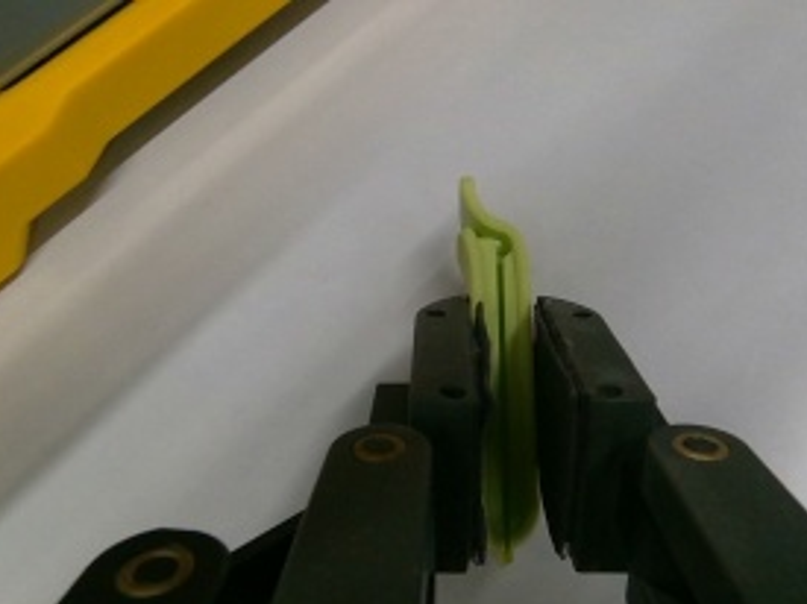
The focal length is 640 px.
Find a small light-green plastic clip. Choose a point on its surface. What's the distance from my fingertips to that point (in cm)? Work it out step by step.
Where the fingertips would meet: pixel (518, 363), depth ≈ 11.2 cm
Small light-green plastic clip: pixel (506, 365), depth ≈ 9.4 cm
Ahead = object depth - fingertip depth = 9.4 - 11.2 = -1.8 cm
Right of the fingertips ≈ -0.3 cm
Down from the fingertips ≈ 0.0 cm
Total distance = sqrt(ahead^2 + right^2 + down^2) = sqrt((-1.8)^2 + (-0.3)^2 + 0.0^2) = 1.8 cm
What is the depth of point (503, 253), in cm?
9.7
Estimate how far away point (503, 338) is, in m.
0.095
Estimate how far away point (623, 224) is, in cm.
13.5
